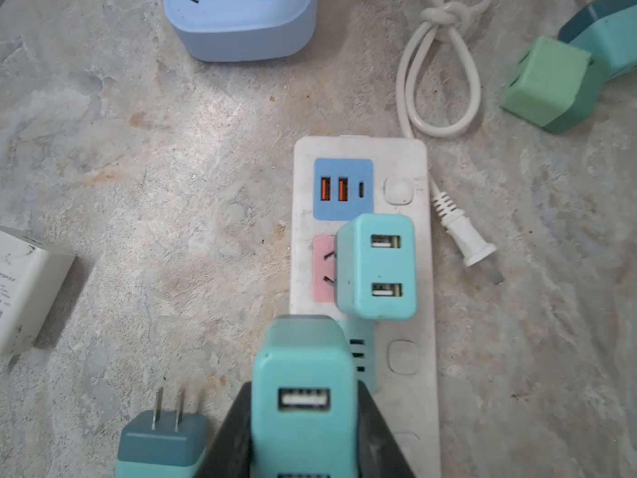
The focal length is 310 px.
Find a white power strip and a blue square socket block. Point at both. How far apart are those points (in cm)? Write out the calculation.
White power strip: pixel (407, 397), depth: about 16.6 cm
Blue square socket block: pixel (616, 27), depth: about 20.7 cm
Offset across the image: about 26.2 cm
Depth offset = 20.7 - 16.6 = 4.1 cm
Straight-line distance = sqrt(offset across the image^2 + depth offset^2) = sqrt(26.2^2 + 4.1^2) = 26.5 cm
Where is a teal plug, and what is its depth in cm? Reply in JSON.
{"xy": [377, 287], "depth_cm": 13.1}
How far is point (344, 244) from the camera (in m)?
0.150
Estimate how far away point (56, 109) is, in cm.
22.3
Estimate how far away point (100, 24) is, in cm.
23.5
